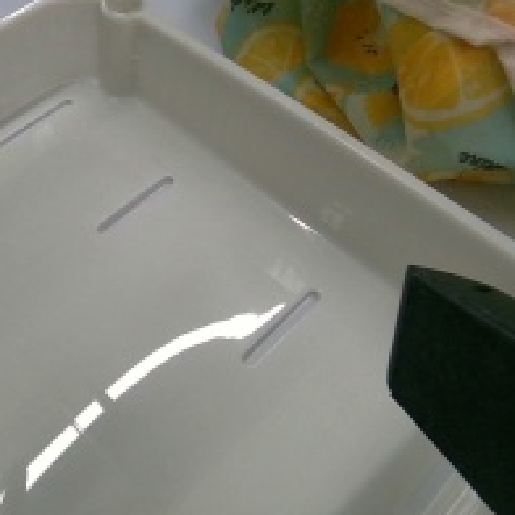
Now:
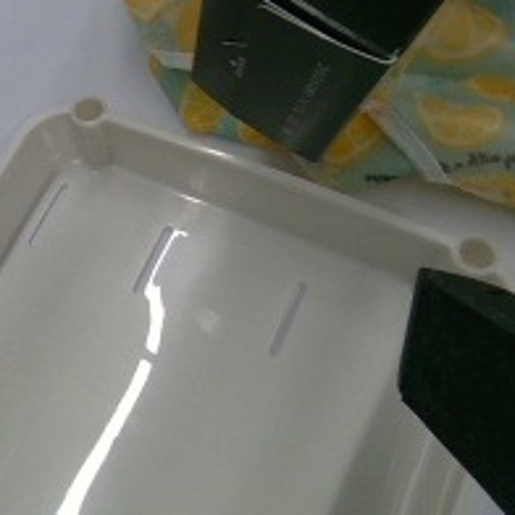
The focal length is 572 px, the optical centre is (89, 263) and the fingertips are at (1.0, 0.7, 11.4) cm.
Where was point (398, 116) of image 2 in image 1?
out of view
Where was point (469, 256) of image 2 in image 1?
out of view
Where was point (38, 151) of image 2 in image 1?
[50, 36]
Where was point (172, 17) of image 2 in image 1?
out of view
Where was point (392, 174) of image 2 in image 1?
[501, 163]
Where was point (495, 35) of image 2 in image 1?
out of view
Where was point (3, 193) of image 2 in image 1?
out of view
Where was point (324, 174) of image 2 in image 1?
[401, 146]
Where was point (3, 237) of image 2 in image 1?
out of view
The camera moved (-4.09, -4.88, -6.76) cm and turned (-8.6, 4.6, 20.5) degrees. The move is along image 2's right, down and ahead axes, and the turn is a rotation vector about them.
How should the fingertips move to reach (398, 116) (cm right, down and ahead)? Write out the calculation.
Match in image 1: out of view, so can't triangulate
Depth by eye ≈ 20.5 cm
Right of the camera = (x - centre x) · depth / focal length = (398 - 89) · 20.5 / 572 = 11.1 cm
Down from the camera = (y - centre y) · depth / focal length = (116 - 263) · 20.5 / 572 = -5.3 cm
From the fingertips = (right, down, depth) - fingertips = (11.1, -5.3, 20.5) - (1.0, 0.7, 11.4) = (10.1, -6.0, 9.1) cm
Between the fingers? no
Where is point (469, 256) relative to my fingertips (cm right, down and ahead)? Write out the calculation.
Match in image 1: out of view, so can't triangulate
Depth by eye ≈ 21.2 cm
Right of the camera = (x - centre x) · depth / focal length = (469 - 89) · 21.2 / 572 = 14.1 cm
Down from the camera = (y - centre y) · depth / focal length = (256 - 263) · 21.2 / 572 = -0.3 cm
From the fingertips = (right, down, depth) - fingertips = (14.1, -0.3, 21.2) - (1.0, 0.7, 11.4) = (13.1, -1.0, 9.8) cm
Between the fingers? no
